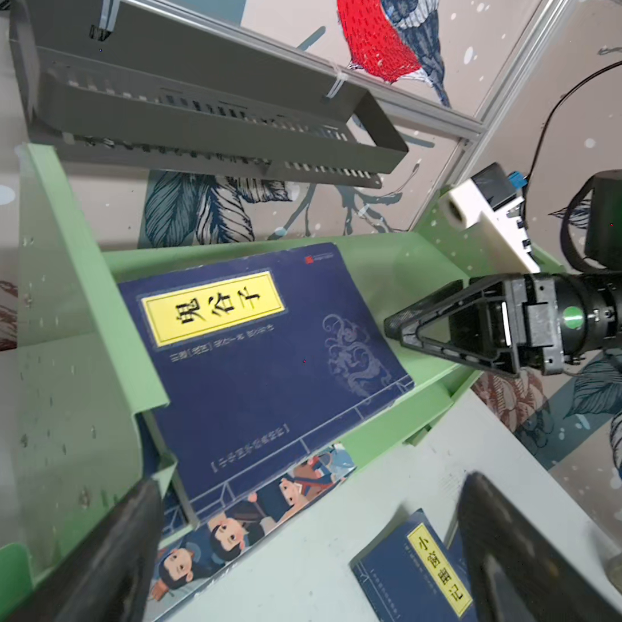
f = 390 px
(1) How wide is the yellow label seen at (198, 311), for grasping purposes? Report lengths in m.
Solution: roughly 0.030 metres
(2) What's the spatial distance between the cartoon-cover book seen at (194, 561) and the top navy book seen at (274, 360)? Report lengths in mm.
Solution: About 157 millimetres apart.
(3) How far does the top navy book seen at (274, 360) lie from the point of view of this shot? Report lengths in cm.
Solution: Estimated at 24.8 centimetres.
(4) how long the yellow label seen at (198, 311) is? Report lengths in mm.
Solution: About 89 millimetres.
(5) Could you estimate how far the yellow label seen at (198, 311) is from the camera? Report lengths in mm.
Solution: Roughly 241 millimetres from the viewpoint.
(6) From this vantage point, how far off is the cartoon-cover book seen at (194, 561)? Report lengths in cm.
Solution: 27.8 centimetres, roughly.
